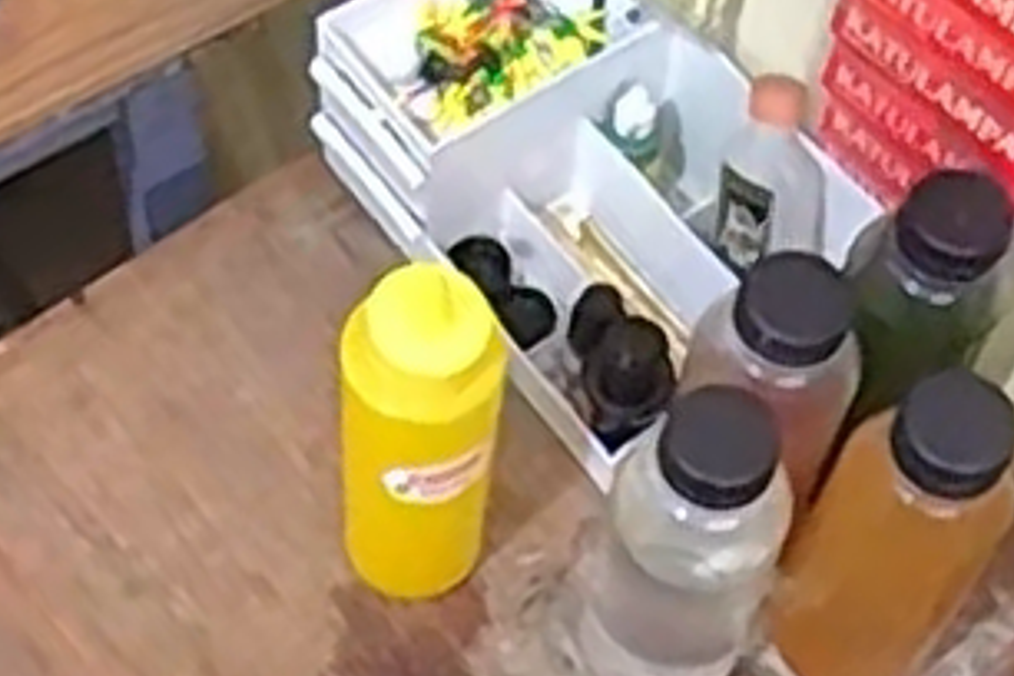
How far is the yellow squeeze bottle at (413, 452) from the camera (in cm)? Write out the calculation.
Edges: (417, 261), (417, 602)
True span ≈ 13.2 cm
Span in pixels = 602 - 261 = 341 px
Focal length ≈ 1850 px
Depth = focal length × true span / span in pixels = 1850 × 13.2 / 341 = 71.6 cm
